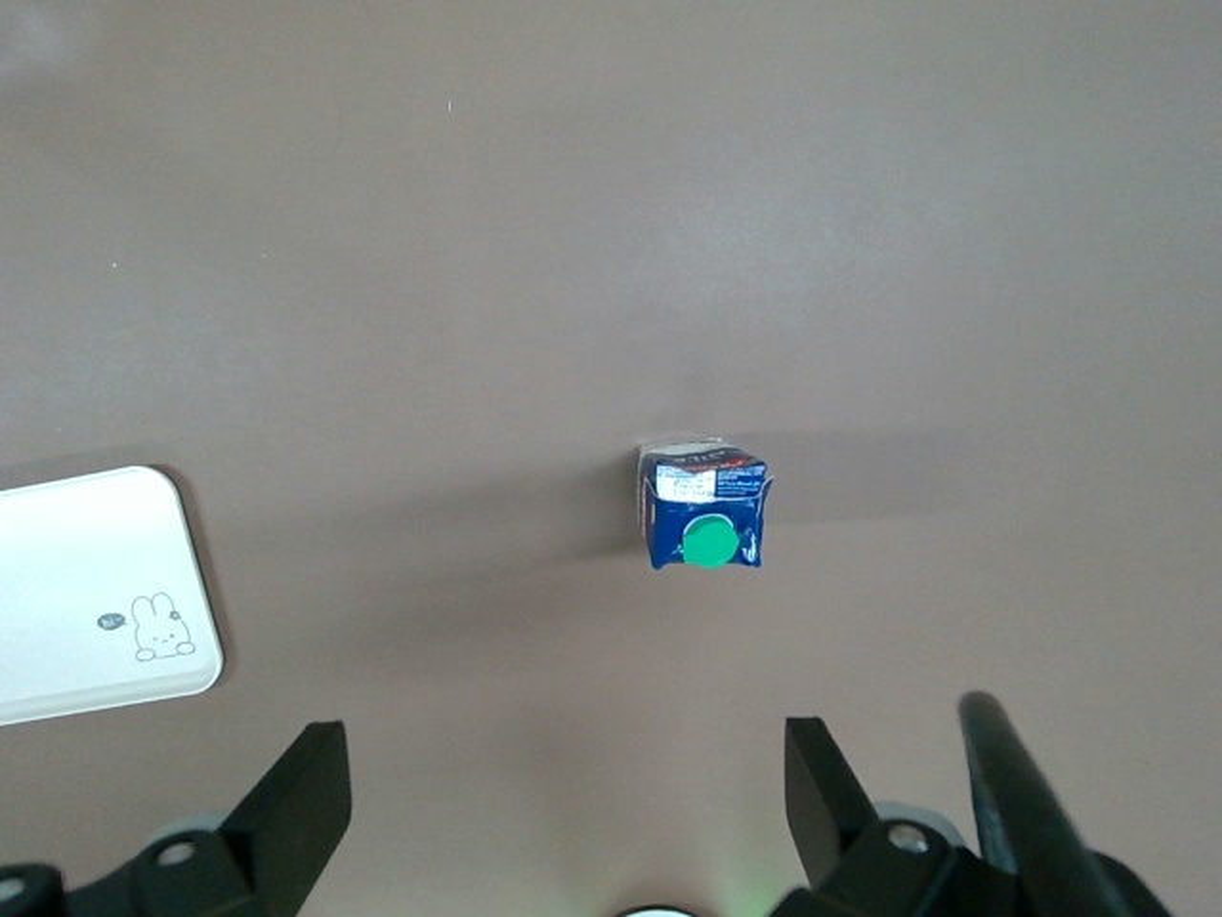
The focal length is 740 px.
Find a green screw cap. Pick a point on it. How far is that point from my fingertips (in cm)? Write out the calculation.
Where the fingertips would meet: at (567, 730), depth ≈ 16.4 cm
Green screw cap: at (711, 539), depth ≈ 44.3 cm
Ahead = object depth - fingertip depth = 44.3 - 16.4 = 27.9 cm
Right of the fingertips ≈ 6.8 cm
Down from the fingertips ≈ -1.3 cm
Total distance = sqrt(ahead^2 + right^2 + down^2) = sqrt(27.9^2 + 6.8^2 + (-1.3)^2) = 28.7 cm
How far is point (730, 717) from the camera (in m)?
0.681
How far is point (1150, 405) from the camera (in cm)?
61.6
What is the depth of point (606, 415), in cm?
64.3
